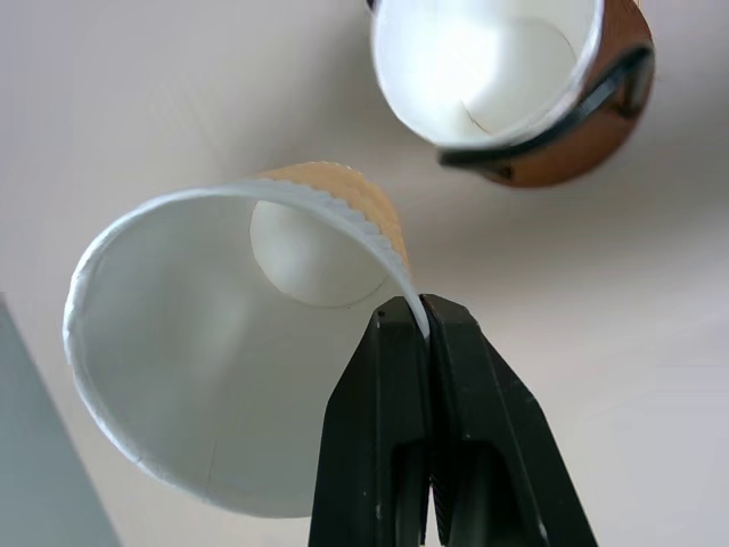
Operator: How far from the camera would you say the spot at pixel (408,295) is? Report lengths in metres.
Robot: ~0.079 m.
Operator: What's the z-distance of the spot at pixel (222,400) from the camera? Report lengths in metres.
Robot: ~0.111 m.
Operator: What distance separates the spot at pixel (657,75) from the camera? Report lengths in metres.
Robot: ~0.210 m.
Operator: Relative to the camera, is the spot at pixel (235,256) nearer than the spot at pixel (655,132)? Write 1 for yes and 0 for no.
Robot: 1
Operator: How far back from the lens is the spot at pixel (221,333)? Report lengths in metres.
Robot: ~0.132 m.
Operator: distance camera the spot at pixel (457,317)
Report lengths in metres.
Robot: ~0.078 m.
